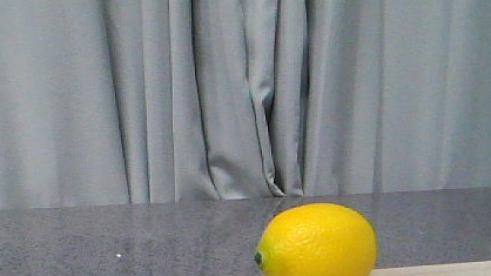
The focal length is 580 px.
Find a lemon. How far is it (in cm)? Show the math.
Pixel: (318, 247)
Opposite edges: (256, 250), (377, 250)
Span in pixels = 377 − 256 = 121 px
True span ≈ 8.3 cm
Depth = focal length × true span / span in pixels = 580 × 8.3 / 121 = 39.8 cm
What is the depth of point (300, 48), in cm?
72.0
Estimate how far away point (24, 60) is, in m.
0.687
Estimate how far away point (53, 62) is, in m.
0.682
